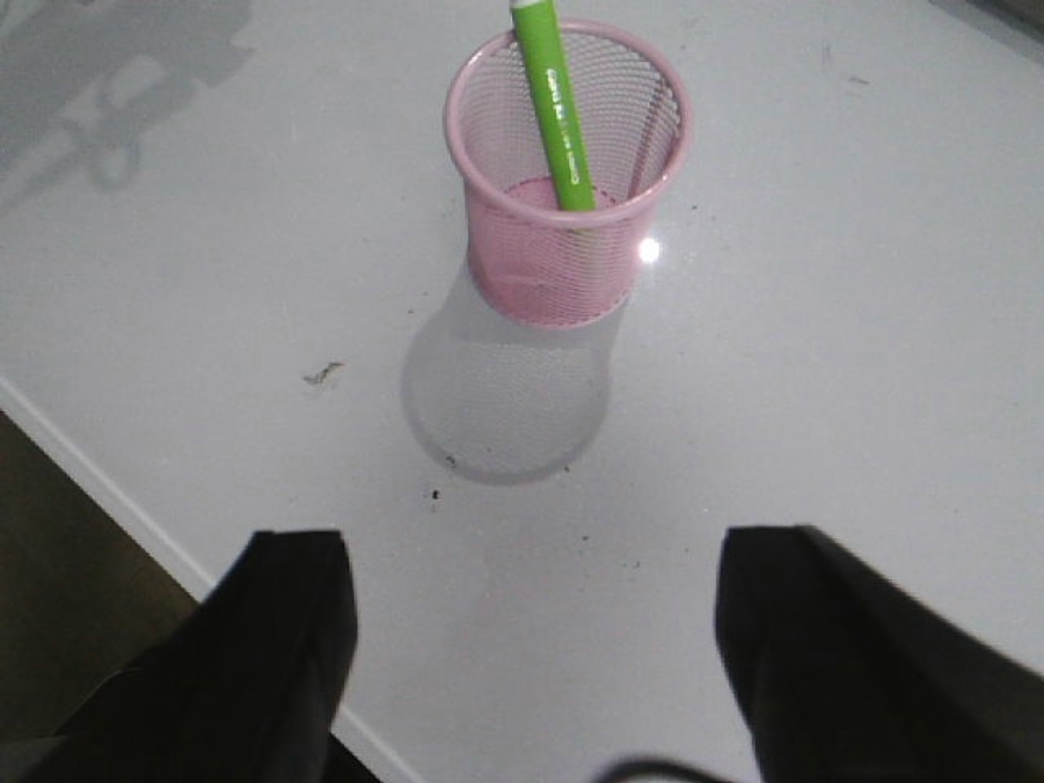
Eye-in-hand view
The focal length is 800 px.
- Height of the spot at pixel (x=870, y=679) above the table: 24.6cm
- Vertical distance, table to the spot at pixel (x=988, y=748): 25.9cm
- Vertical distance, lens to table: 33.4cm
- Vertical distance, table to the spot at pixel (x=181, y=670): 24.4cm
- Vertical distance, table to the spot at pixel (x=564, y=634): 0.0cm
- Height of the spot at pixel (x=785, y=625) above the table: 23.9cm
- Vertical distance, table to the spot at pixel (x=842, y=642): 24.1cm
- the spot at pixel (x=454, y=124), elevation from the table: 10.1cm
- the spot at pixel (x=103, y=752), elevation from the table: 25.3cm
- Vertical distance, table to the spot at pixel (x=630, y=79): 8.6cm
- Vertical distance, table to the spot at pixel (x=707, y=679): 0.0cm
